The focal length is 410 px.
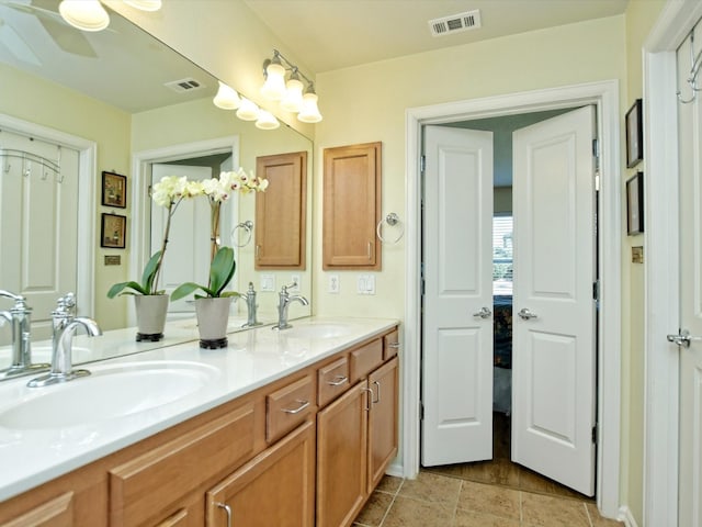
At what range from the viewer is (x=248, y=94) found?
204 cm

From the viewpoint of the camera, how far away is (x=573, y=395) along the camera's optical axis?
217 cm

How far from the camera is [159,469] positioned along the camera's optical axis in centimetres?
79

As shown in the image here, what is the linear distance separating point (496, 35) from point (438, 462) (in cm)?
244

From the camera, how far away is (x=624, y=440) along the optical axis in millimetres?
1971

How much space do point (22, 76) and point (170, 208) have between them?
0.59 meters

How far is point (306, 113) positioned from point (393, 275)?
105 centimetres

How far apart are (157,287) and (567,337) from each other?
2.05 metres

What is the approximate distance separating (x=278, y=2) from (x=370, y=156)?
0.92 meters

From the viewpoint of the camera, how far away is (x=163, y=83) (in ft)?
5.21

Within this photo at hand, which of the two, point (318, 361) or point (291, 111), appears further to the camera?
point (291, 111)

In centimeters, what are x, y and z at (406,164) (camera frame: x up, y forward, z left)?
(58, 238, -32)

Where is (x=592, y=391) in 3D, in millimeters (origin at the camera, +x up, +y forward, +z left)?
(-661, 2102, -1251)

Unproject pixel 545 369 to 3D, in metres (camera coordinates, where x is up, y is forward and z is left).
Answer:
(-0.60, 2.30, -1.10)

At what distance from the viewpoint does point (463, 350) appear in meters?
2.45

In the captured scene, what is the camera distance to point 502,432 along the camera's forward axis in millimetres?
2959

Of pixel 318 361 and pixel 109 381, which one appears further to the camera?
pixel 318 361

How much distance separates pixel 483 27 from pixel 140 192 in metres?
1.88

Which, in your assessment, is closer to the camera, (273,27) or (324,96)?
(273,27)

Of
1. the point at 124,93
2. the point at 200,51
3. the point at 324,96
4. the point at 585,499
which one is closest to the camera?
the point at 124,93

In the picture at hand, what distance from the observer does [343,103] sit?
2.57 meters

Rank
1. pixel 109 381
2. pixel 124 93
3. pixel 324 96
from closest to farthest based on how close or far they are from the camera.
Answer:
pixel 109 381
pixel 124 93
pixel 324 96

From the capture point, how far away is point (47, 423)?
93 centimetres
